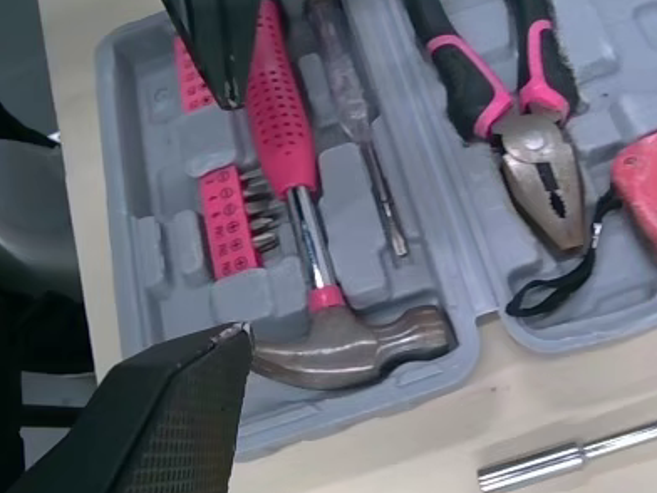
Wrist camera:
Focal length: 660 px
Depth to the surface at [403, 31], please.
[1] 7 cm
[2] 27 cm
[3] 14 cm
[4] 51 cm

[2]

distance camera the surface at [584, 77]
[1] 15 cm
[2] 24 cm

[2]

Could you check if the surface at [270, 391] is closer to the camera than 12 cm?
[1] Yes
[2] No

[2]

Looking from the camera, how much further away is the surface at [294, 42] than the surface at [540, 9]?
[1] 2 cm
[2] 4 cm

[2]

